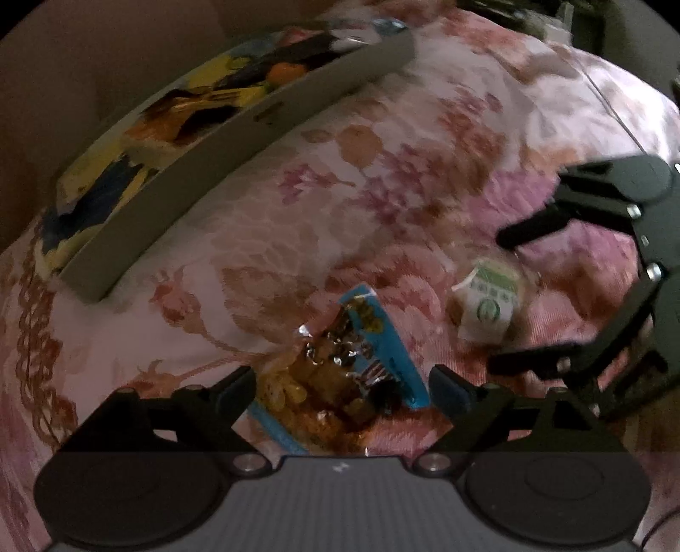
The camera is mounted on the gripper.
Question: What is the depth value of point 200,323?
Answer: From the lens, point 200,323 is about 158 millimetres away.

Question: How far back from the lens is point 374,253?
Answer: The camera is separated from point 374,253 by 194 millimetres.

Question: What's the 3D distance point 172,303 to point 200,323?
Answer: Measured point to point, point 172,303 and point 200,323 are 22 millimetres apart.

